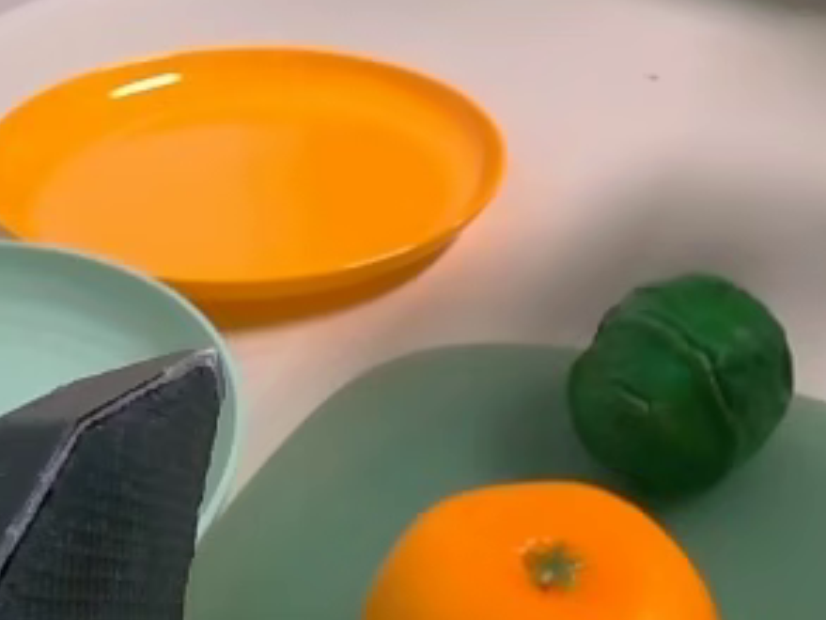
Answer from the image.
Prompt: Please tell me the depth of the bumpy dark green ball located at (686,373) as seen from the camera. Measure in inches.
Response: 11.1 in

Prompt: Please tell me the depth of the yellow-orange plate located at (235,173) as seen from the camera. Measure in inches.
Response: 18.1 in

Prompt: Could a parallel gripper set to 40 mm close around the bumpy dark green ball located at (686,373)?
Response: no

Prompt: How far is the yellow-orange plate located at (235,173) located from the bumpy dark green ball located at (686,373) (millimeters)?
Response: 249 mm

